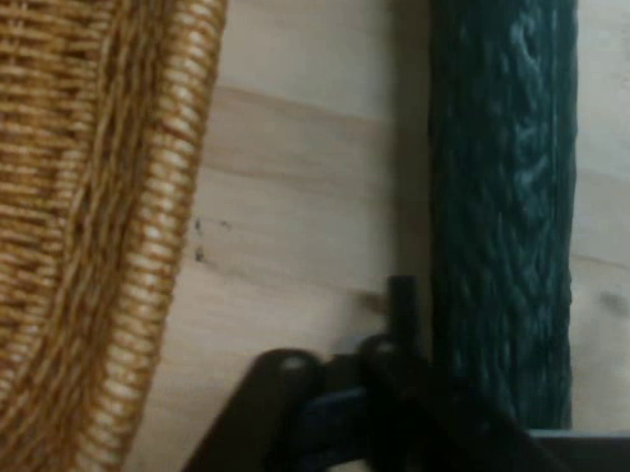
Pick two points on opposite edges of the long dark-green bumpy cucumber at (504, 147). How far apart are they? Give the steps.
Real size ≈ 3.6 cm
Edge pixels: (430, 150), (574, 146)
Size in pixels = √((574 − 430)² + (150 − 146)²) = 144 px
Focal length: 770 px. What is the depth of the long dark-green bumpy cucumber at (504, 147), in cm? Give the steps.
Depth = focal length × real size / size in pixels = 770 × 3.6 / 144 = 19.2 cm
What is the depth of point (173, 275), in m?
0.146
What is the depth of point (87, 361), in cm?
20.2
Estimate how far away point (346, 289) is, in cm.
21.7
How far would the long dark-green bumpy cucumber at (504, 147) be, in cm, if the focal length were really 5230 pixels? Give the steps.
Depth = focal length × real size / size in pixels = 5230 × 3.6 / 144 = 130.8 cm
